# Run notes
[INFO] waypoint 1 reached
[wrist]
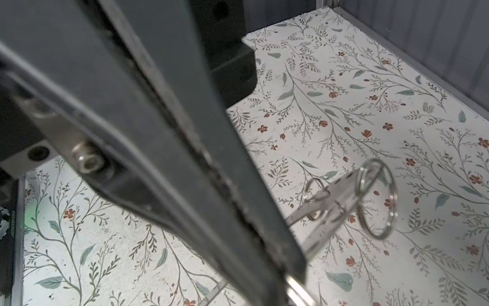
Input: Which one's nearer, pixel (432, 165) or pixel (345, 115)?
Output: Pixel (432, 165).
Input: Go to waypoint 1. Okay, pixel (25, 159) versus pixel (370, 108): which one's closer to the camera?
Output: Pixel (25, 159), I think.
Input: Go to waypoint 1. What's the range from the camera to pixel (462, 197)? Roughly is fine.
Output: Roughly 15 inches.
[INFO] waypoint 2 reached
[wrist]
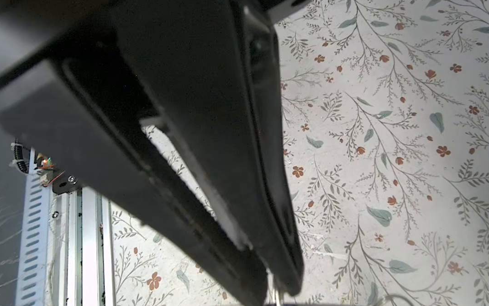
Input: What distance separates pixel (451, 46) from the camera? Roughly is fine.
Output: Looks like 18 inches.
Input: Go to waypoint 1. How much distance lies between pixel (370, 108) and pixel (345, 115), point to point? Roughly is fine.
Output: My estimate is 2 inches.
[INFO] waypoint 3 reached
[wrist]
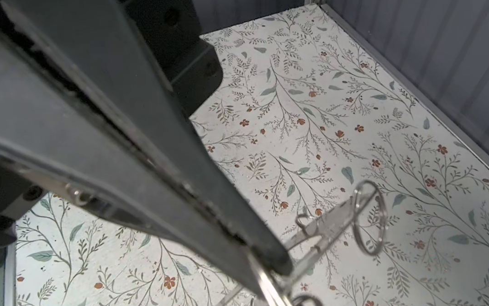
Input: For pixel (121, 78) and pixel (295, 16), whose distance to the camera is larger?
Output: Pixel (295, 16) is further.
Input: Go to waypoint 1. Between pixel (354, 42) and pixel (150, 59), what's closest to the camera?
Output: The nearer one is pixel (150, 59).
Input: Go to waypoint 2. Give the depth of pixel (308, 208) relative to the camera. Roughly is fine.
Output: Somewhere near 16 inches.
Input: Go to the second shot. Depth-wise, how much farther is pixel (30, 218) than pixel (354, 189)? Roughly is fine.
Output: Roughly 4 inches.
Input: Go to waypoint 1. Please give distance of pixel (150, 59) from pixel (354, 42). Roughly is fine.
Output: Approximately 27 inches.
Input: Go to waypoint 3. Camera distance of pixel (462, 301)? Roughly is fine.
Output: Pixel (462, 301) sits about 15 inches away.
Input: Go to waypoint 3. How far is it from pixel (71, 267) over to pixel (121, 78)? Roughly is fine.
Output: Best guess: 18 inches.
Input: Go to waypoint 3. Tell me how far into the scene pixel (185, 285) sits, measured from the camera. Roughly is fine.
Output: Roughly 17 inches.
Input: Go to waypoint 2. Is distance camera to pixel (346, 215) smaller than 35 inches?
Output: yes
